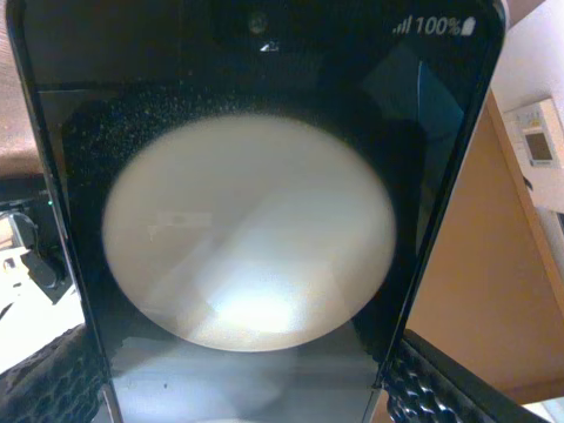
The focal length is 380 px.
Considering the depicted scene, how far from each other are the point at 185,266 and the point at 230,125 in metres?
0.030

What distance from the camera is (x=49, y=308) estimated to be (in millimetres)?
502

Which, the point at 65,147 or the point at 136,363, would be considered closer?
the point at 65,147

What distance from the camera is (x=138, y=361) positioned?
0.088 metres

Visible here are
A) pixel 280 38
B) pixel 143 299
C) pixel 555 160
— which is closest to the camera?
pixel 280 38

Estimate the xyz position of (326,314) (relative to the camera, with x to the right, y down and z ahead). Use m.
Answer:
(0.009, 0.022, 0.082)

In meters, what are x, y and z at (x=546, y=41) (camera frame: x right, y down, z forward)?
(0.422, -0.272, 0.642)

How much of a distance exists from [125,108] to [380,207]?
0.047m

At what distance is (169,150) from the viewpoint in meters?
0.063

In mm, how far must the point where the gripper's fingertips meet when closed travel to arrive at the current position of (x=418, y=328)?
931

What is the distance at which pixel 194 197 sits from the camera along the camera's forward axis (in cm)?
6.7

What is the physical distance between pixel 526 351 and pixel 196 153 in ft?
3.561

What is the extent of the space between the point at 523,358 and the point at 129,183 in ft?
3.581

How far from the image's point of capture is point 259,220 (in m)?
0.070

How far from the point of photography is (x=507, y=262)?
2.999 feet

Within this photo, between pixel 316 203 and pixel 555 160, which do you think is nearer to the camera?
pixel 316 203

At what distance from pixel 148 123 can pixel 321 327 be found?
0.055 metres

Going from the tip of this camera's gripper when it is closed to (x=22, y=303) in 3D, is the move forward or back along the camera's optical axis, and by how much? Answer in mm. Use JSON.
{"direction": "forward", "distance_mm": 418}

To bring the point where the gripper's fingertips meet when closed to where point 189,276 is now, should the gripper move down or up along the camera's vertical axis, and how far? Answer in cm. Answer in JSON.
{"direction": "up", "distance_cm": 2.1}

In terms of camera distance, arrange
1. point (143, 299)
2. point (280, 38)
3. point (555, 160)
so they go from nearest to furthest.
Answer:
point (280, 38) → point (143, 299) → point (555, 160)

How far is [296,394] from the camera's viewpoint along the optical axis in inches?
3.77

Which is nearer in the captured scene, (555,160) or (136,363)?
(136,363)

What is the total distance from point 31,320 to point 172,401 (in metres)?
0.540

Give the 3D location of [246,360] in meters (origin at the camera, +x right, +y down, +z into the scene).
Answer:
(-0.009, 0.035, 0.088)

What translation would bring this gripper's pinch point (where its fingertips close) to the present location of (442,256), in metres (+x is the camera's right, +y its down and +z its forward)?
(0.379, 0.071, 0.822)

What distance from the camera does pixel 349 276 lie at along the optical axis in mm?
77

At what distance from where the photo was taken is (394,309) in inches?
3.25
